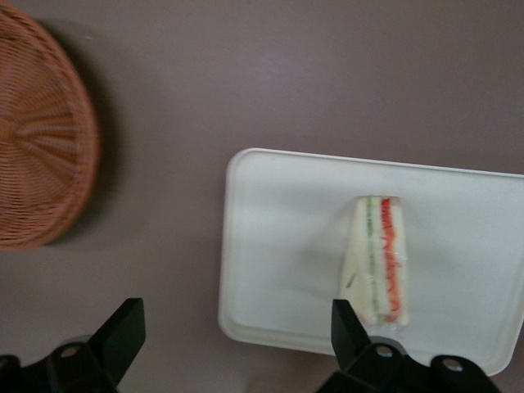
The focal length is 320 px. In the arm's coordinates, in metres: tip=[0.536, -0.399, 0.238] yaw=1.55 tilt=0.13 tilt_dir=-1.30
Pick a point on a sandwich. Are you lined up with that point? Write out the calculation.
Sandwich: at (380, 263)
Going straight down, the gripper lands at: (276, 204)
Gap right in the image ≈ 0.110 m
Gap up in the image ≈ -0.043 m
Image right, in the arm's axes = (cos(yaw), sin(yaw)) = (cos(1.55), sin(1.55)) = (0.021, 1.000)
Image up, in the arm's axes = (-sin(yaw), cos(yaw)) = (-1.000, 0.021)
Move = gap right × image right + gap up × image up = 0.110 × (0.021, 1.000) + (-0.043) × (-1.000, 0.021) = (0.045, 0.109) m
Goal = tip + move = (0.536, -0.399) + (0.045, 0.109) = (0.581, -0.290) m
Distance to move = √(0.045² + 0.109²) = 0.118 m
Lined up (within 0.02 m)? 0.118 ≥ 0.02, so no
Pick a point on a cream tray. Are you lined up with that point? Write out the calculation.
Cream tray: at (287, 246)
Going straight down, the gripper lands at: (276, 204)
Gap right in the image ≈ 0.014 m
Gap up in the image ≈ -0.055 m
Image right, in the arm's axes = (cos(yaw), sin(yaw)) = (cos(1.55), sin(1.55)) = (0.021, 1.000)
Image up, in the arm's axes = (-sin(yaw), cos(yaw)) = (-1.000, 0.021)
Move = gap right × image right + gap up × image up = 0.014 × (0.021, 1.000) + (-0.055) × (-1.000, 0.021) = (0.055, 0.013) m
Goal = tip + move = (0.536, -0.399) + (0.055, 0.013) = (0.591, -0.386) m
Distance to move = √(0.055² + 0.013²) = 0.057 m
Lined up (within 0.02 m)? 0.057 ≥ 0.02, so no
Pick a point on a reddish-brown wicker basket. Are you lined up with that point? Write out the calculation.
Reddish-brown wicker basket: at (42, 140)
Going straight down, the gripper lands at: (276, 204)
Gap right in the image ≈ -0.295 m
Gap up in the image ≈ 0.081 m
Image right, in the arm's axes = (cos(yaw), sin(yaw)) = (cos(1.55), sin(1.55)) = (0.021, 1.000)
Image up, in the arm's axes = (-sin(yaw), cos(yaw)) = (-1.000, 0.021)
Move = gap right × image right + gap up × image up = -0.295 × (0.021, 1.000) + 0.081 × (-1.000, 0.021) = (-0.087, -0.293) m
Goal = tip + move = (0.536, -0.399) + (-0.087, -0.293) = (0.449, -0.692) m
Distance to move = √((-0.087)² + (-0.293)²) = 0.306 m
Lined up (within 0.02 m)? 0.306 ≥ 0.02, so no
